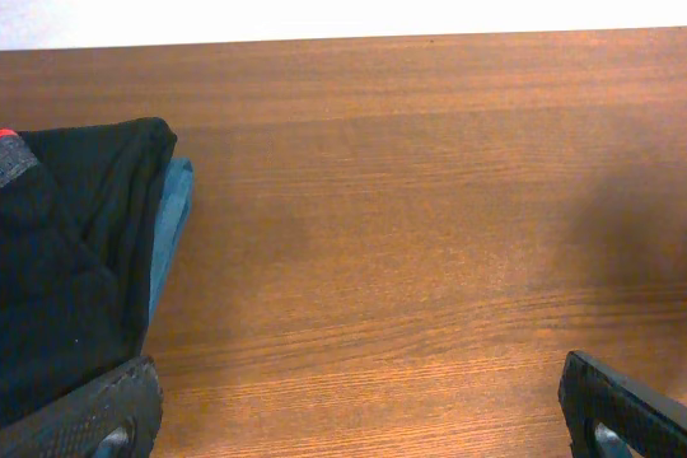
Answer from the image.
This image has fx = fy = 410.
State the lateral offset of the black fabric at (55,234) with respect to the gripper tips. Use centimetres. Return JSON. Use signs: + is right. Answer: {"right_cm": -21.2}
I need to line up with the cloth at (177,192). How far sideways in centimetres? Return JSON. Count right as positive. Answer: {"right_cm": -17.3}
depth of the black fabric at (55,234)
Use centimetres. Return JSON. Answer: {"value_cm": 28.2}
